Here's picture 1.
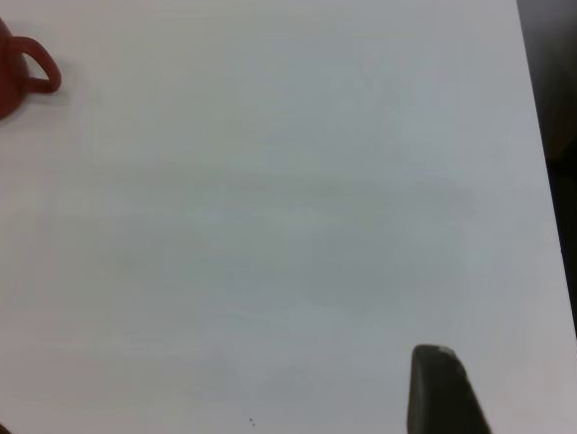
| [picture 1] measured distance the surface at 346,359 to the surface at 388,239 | 113 mm |
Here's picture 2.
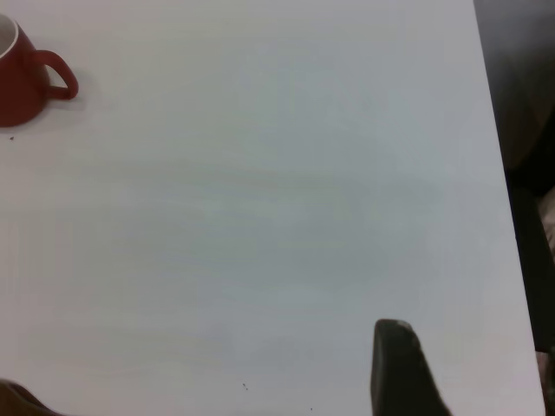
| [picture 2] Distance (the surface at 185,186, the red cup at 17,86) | 188 mm |
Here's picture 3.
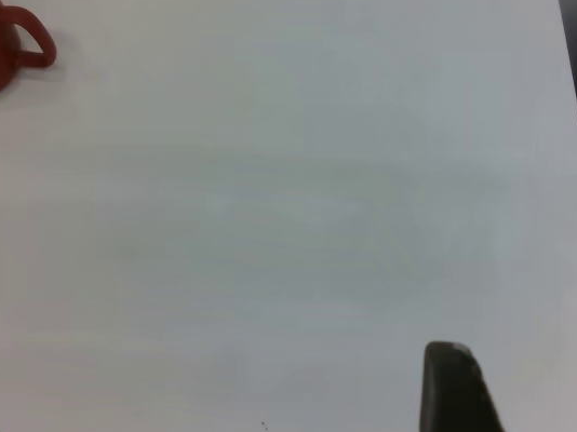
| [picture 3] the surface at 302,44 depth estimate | 599 mm |
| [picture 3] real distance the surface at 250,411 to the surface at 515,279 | 221 mm |
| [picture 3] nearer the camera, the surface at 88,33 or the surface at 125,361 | The surface at 125,361 |
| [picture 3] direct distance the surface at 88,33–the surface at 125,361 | 305 mm |
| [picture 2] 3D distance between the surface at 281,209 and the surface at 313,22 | 261 mm |
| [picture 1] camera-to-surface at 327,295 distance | 495 mm |
